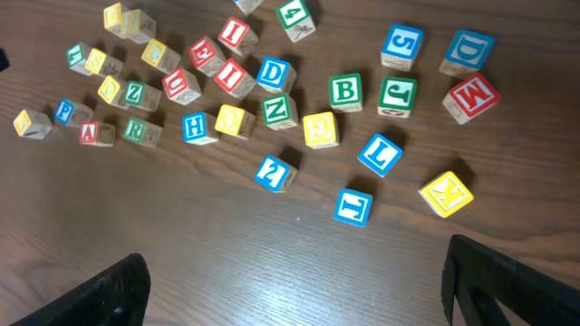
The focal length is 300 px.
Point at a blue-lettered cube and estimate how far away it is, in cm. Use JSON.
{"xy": [381, 153], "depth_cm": 27.1}
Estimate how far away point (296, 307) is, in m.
0.312
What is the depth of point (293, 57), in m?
0.340
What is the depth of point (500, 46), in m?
0.276
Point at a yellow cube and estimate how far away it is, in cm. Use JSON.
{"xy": [321, 127], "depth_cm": 29.1}
